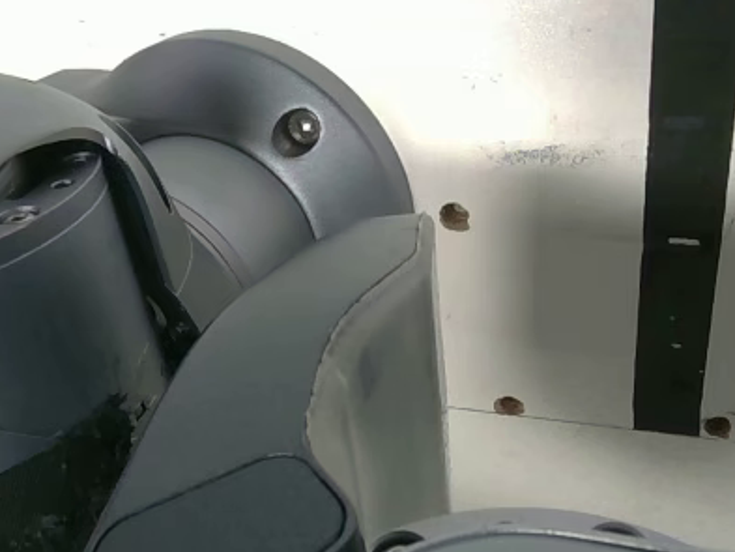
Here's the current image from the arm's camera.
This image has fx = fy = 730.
Guess how far the narrow black tape strip @ (x=696, y=158) is from the lens. Report lengths in cm. Round it. Number only.

18

dist pixel (x=17, y=392) to the narrow black tape strip @ (x=696, y=158) (cm)? Round it. Number only.

16

Range to pixel (x=313, y=502) (cm)? Round it. Number only.

7

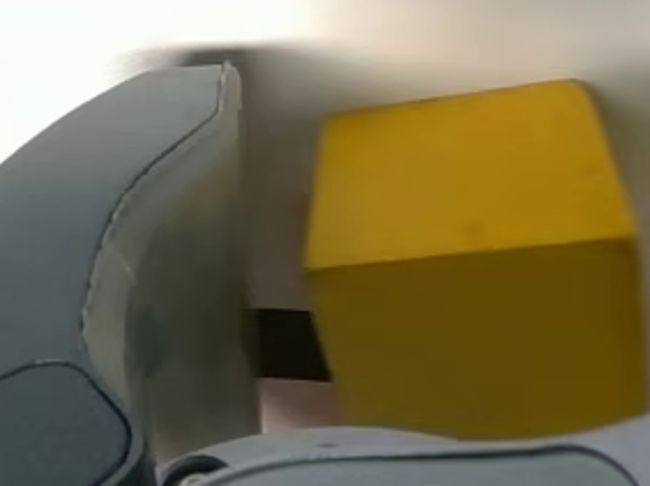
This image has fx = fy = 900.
Guess how far pixel (x=630, y=337) is from the lens. Report lengths in cm. Round it. Number only.

12

dist pixel (x=386, y=137) to the yellow cube @ (x=475, y=261) (cm)? Round it. Number only.

3

Range to the yellow cube @ (x=475, y=261) (cm)? Round it. Number only.

11

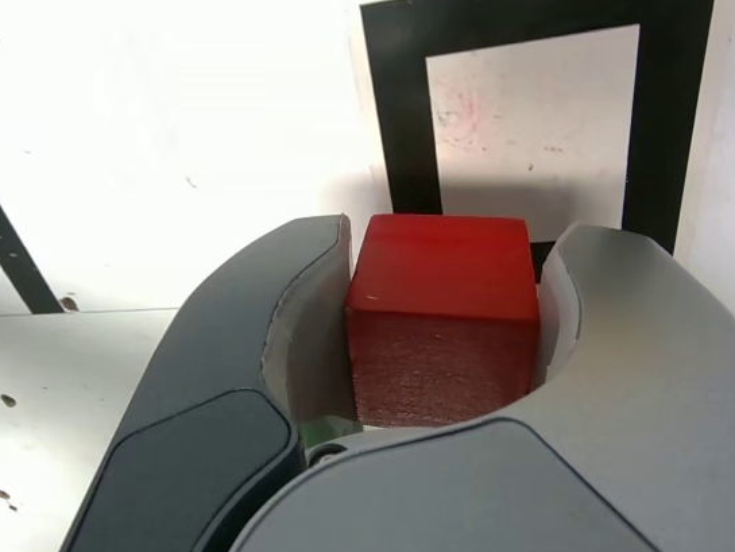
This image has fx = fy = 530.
Guess how far pixel (x=123, y=18) is from the lens. Report lengths in cm. Round it. Number only.

17

dist pixel (x=324, y=212) to pixel (x=58, y=273) (cm)? Round it. Number only.

13

Range to pixel (x=324, y=212) (cm)? Round it. Number only.

20

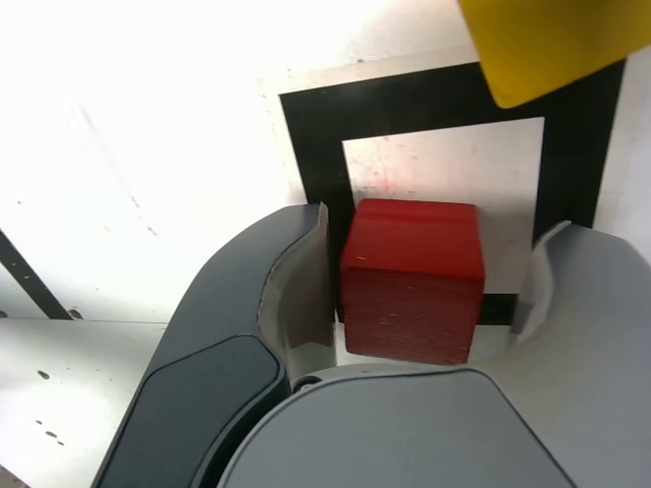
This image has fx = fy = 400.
Guess how far pixel (x=170, y=97) is from the lens. Report lengths in cm. Round it. Number only.

14

dist pixel (x=170, y=97) to pixel (x=462, y=231) (cm)? Round it. Number only.

11

Range to pixel (x=595, y=196) (cm)? Round it. Number only.

13

